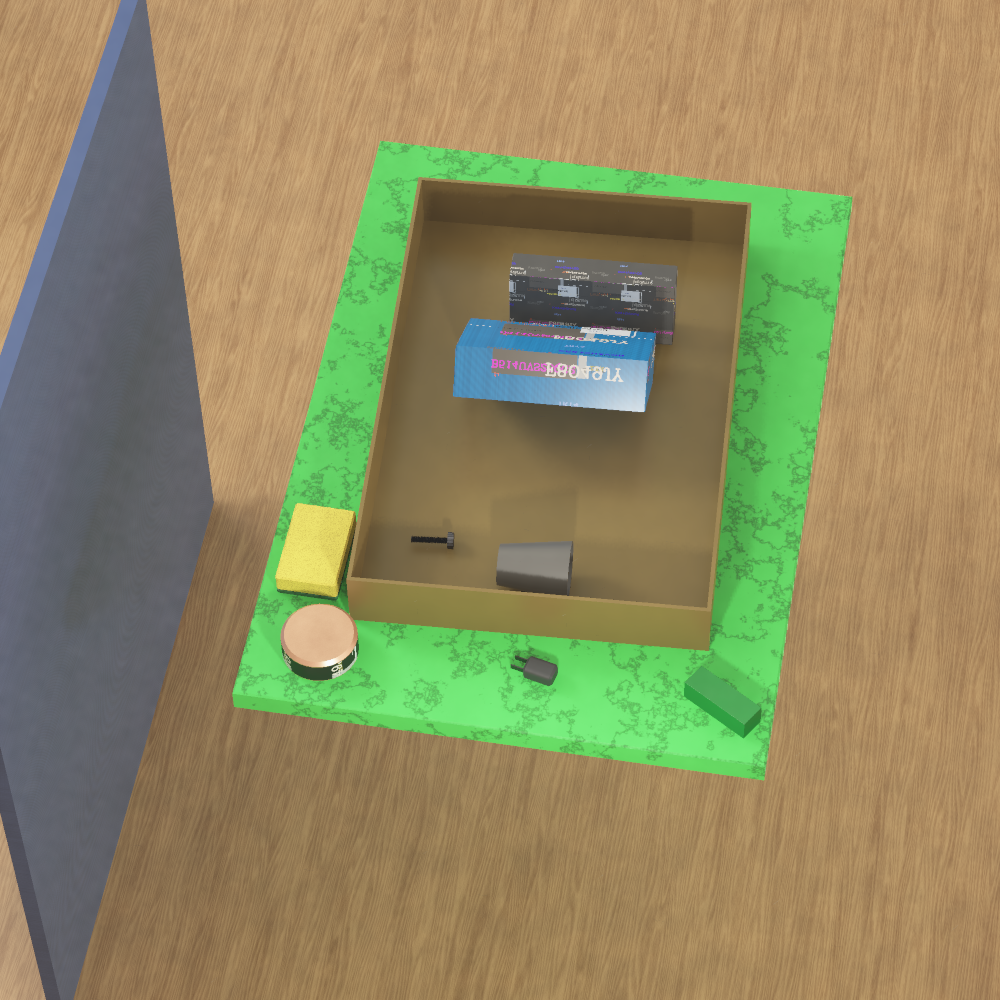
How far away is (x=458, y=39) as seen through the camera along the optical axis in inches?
217.69

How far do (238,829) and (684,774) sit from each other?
0.61m

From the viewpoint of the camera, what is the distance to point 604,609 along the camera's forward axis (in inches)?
148.46

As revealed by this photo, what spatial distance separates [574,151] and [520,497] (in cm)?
153.9

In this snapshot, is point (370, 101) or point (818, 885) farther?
point (370, 101)

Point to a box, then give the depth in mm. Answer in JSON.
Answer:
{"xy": [594, 294], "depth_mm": 4023}

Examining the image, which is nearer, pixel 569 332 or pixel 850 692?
pixel 569 332

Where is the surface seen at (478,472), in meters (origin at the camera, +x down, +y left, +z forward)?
(-0.032, 0.025, 3.962)

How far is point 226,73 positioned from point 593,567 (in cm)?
186.1

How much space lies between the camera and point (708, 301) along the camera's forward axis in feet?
13.49

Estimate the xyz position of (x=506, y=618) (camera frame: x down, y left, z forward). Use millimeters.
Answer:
(131, -7, 3806)

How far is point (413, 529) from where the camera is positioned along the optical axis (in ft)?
12.84

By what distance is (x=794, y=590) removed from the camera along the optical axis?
486.3 centimetres

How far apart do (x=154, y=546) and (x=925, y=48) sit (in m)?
1.64

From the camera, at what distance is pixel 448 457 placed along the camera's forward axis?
13.045 ft

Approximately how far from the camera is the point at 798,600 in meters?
4.85

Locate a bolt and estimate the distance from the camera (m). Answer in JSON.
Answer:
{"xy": [436, 540], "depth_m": 3.890}

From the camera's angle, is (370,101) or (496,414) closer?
(496,414)

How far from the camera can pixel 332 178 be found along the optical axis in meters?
5.35
